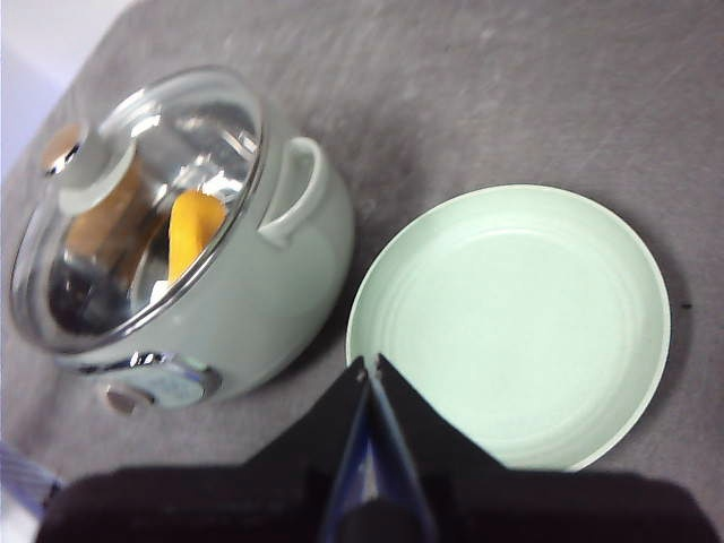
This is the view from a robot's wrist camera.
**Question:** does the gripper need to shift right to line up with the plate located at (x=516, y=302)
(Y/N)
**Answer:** Y

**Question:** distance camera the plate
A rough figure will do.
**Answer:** 34 cm

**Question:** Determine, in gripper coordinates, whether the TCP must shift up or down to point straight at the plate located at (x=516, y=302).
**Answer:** down

